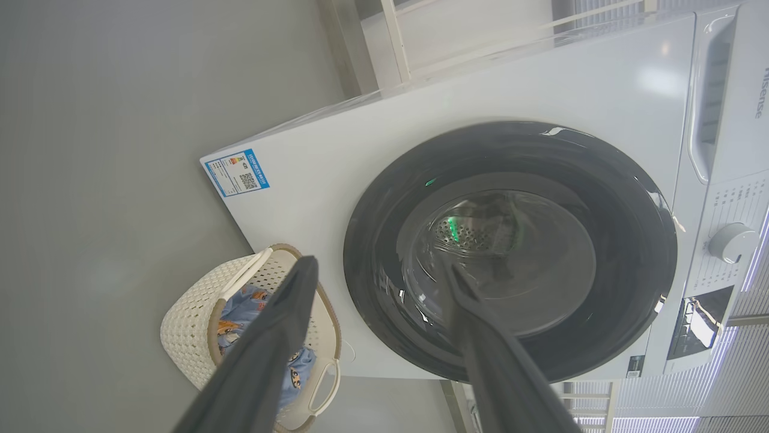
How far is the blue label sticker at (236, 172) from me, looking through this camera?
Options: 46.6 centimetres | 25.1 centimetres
46.6 centimetres
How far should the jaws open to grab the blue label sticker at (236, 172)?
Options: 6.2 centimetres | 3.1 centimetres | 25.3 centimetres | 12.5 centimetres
6.2 centimetres
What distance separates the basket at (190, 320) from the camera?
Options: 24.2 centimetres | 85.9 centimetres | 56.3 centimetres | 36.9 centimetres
36.9 centimetres
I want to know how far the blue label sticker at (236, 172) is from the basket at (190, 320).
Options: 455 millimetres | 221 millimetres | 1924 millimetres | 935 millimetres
221 millimetres
